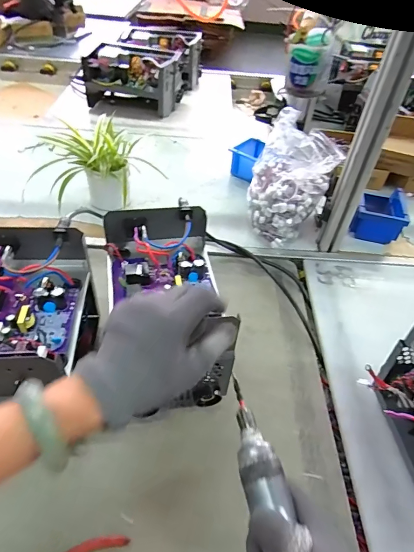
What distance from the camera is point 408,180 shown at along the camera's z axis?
0.941m

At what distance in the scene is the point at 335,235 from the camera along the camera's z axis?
29.86 inches

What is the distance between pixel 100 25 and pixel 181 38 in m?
0.885

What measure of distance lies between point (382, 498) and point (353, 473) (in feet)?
0.134

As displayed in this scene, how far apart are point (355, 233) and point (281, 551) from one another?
2.184 feet

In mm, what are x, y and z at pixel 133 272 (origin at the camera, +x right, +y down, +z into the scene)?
(-98, -5, 491)

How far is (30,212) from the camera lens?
31.96 inches

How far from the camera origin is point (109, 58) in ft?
3.813

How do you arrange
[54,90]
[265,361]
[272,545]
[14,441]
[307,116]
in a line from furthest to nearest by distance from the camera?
[54,90]
[307,116]
[265,361]
[272,545]
[14,441]

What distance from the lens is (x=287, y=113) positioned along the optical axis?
763mm

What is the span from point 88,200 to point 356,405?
2.231 feet

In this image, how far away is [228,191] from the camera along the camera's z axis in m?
0.916

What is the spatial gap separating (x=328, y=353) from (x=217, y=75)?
4.343 ft

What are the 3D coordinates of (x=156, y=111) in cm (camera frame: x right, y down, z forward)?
(-16.4, -53.4, 120.4)

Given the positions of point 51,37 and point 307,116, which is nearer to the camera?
point 307,116

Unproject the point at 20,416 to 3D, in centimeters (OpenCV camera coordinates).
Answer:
(-13.4, 10.1, 26.6)

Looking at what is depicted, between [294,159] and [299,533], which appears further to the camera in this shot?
[294,159]

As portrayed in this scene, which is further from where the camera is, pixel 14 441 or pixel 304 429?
pixel 304 429

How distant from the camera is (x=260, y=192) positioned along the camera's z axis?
0.750 m

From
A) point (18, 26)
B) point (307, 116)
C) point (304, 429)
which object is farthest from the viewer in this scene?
point (18, 26)

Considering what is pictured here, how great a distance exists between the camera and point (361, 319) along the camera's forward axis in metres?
0.661

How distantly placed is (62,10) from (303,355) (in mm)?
2043

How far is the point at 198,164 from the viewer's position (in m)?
1.047
